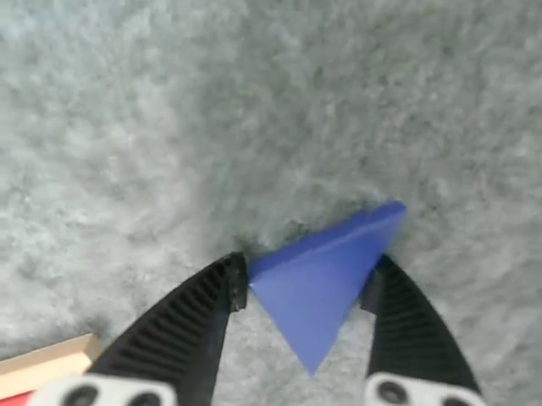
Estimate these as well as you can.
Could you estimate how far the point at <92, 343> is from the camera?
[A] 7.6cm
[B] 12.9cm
[B]
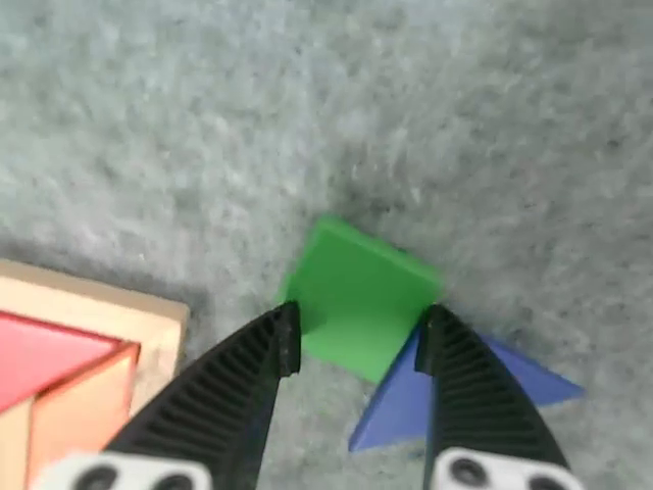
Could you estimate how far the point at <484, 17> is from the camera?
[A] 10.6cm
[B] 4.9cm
[A]
